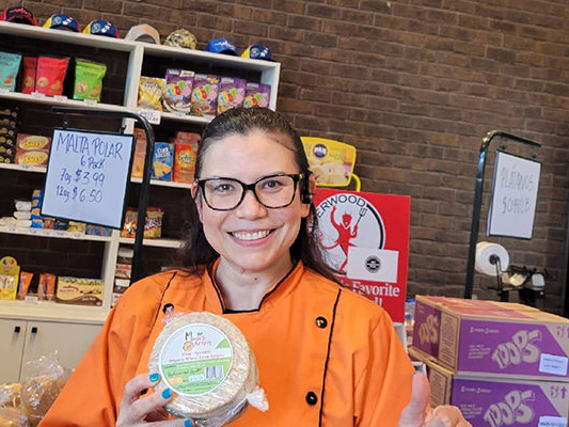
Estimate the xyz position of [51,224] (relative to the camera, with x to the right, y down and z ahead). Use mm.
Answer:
(-1457, 70, 3803)

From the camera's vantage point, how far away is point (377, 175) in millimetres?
4712

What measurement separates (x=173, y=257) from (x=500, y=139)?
4.15m

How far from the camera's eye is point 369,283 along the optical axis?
2622 millimetres

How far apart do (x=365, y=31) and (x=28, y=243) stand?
9.51ft

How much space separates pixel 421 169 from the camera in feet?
15.8

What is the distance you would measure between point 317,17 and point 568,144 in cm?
234

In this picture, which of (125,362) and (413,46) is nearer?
(125,362)

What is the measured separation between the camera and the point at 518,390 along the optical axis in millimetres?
2271

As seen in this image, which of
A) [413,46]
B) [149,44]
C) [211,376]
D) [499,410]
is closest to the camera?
[211,376]

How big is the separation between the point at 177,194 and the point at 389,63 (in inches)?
75.2

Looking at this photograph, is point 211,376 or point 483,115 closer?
point 211,376

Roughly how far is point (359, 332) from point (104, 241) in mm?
3140

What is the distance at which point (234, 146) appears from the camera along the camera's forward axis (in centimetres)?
136

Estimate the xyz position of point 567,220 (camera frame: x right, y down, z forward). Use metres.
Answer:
(2.32, 0.06, 5.08)

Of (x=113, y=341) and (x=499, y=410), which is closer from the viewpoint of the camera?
(x=113, y=341)

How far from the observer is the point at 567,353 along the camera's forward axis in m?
2.28

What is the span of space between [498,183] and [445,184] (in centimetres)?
173

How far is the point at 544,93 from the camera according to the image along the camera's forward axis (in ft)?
16.6

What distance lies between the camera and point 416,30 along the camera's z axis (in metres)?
4.78

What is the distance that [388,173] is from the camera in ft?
15.5

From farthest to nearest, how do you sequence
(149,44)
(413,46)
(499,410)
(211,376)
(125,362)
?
(413,46) > (149,44) > (499,410) > (125,362) > (211,376)

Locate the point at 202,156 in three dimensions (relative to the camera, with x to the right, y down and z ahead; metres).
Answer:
(-0.19, -0.13, 1.44)
